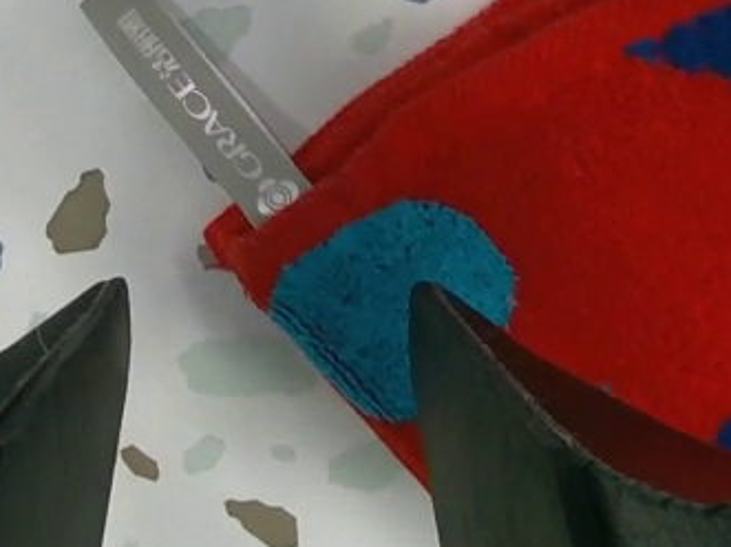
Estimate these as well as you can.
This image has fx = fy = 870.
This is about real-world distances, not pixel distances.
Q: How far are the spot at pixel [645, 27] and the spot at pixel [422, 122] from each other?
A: My estimate is 0.036 metres.
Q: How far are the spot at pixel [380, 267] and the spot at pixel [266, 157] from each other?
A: My estimate is 0.028 metres.
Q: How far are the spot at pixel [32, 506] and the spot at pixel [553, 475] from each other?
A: My estimate is 0.052 metres.
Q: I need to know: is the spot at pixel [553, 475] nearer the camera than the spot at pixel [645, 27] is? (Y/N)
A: Y.
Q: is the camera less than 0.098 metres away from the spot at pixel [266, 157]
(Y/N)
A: N.
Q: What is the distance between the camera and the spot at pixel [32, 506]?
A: 0.088 metres from the camera.
